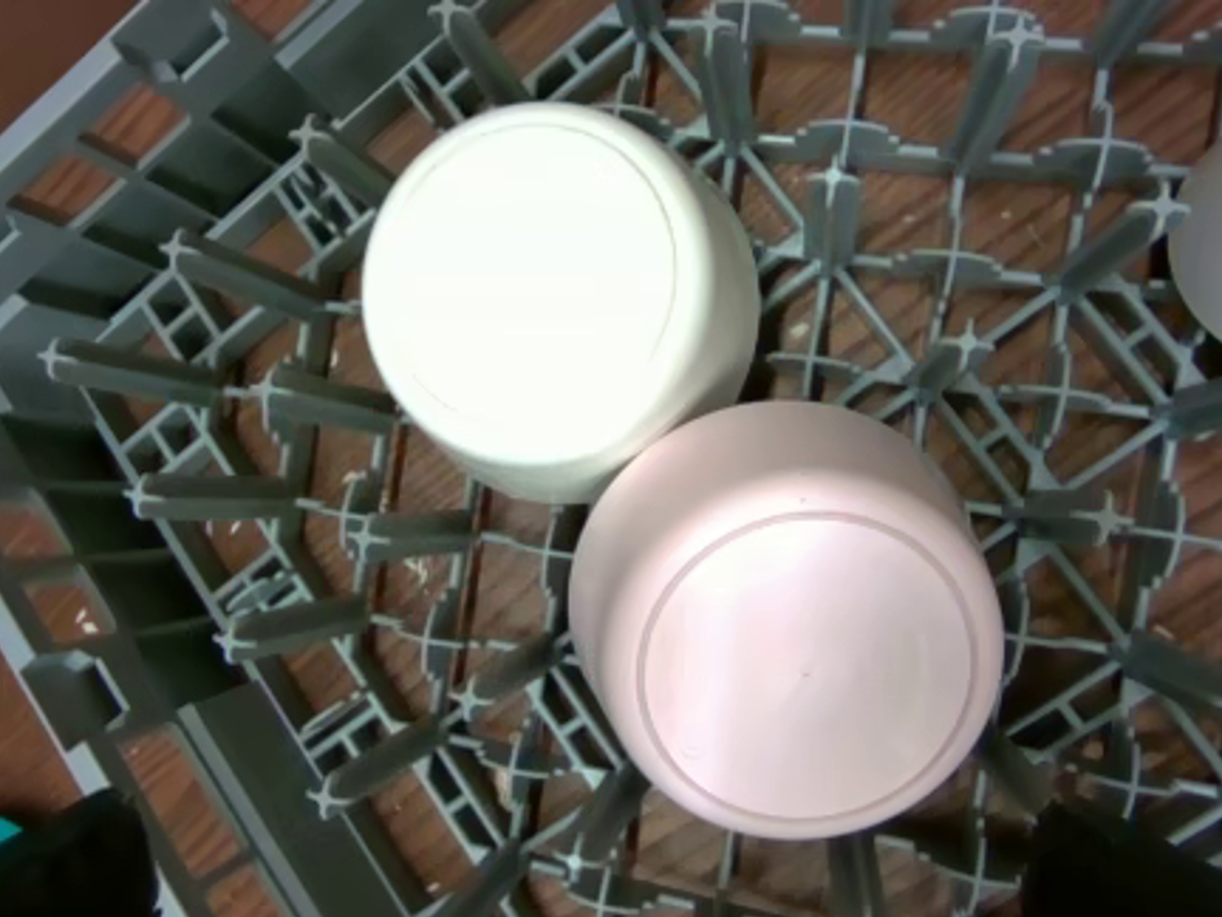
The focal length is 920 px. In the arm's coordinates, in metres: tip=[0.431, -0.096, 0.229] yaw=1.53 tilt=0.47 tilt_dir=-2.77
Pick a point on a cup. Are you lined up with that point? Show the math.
Cup: pixel (784, 618)
Going straight down, the gripper lands at: (695, 652)
Gap right in the picture ≈ 0.021 m
Gap up in the picture ≈ 0.009 m
Picture right, in the arm's axes = (cos(yaw), sin(yaw)) = (cos(1.53), sin(1.53)) = (0.041, 0.999)
Picture up, in the arm's axes = (-sin(yaw), cos(yaw)) = (-0.999, 0.041)
Move = gap right · picture right + gap up · picture up = 0.021 · (0.041, 0.999) + 0.009 · (-0.999, 0.041) = (-0.008, 0.021) m
Goal = tip + move = (0.431, -0.096) + (-0.008, 0.021) = (0.423, -0.075) m
Length of the move = √((-0.008)² + 0.021²) = 0.022 m
Lined up (within 0.02 m)? 0.022 ≥ 0.02, so no
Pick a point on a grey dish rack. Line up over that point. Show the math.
Grey dish rack: pixel (114, 377)
Going straight down, the gripper lands at: (695, 652)
Gap right in the picture ≈ -0.191 m
Gap up in the picture ≈ 0.076 m
Picture right, in the arm's axes = (cos(yaw), sin(yaw)) = (cos(1.53), sin(1.53)) = (0.041, 0.999)
Picture up, in the arm's axes = (-sin(yaw), cos(yaw)) = (-0.999, 0.041)
Move = gap right · picture right + gap up · picture up = -0.191 · (0.041, 0.999) + 0.076 · (-0.999, 0.041) = (-0.084, -0.188) m
Goal = tip + move = (0.431, -0.096) + (-0.084, -0.188) = (0.347, -0.284) m
Length of the move = √((-0.084)² + (-0.188)²) = 0.206 m
Lined up before moving (within 0.02 m)? 0.206 ≥ 0.02, so no
